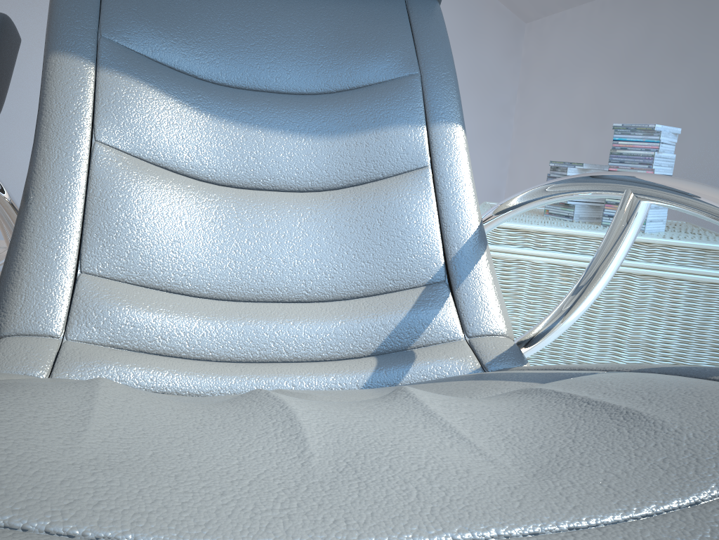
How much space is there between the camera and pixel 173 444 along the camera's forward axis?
13.0 inches

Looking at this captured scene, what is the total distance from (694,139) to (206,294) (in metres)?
2.33

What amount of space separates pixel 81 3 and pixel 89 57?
12 cm

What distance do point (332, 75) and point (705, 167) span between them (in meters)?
1.95

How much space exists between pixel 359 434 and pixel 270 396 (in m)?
0.09

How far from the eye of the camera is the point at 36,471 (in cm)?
26

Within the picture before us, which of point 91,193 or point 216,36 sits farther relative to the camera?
point 216,36

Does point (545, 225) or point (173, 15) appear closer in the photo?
point (173, 15)

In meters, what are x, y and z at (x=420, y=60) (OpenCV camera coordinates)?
(0.11, -0.38, 1.13)

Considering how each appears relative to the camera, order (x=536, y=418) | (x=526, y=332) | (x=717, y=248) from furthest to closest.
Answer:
(x=717, y=248), (x=526, y=332), (x=536, y=418)

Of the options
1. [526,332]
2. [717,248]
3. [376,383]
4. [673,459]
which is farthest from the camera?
[717,248]

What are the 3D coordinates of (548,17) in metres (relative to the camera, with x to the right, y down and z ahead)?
(1.09, -1.45, 3.57)

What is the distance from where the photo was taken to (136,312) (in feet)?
2.63

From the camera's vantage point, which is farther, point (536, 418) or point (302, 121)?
point (302, 121)

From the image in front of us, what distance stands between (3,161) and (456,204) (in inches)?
121

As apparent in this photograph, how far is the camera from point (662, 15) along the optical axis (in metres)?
2.70

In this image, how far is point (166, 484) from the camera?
0.28 meters

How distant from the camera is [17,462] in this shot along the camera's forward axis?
263mm

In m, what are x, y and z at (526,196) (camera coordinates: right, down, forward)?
(0.25, -0.11, 0.93)

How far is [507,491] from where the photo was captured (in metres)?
0.31

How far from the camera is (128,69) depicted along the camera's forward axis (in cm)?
96

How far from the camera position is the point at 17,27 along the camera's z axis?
10.3ft

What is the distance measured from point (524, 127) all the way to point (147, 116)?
3222 mm
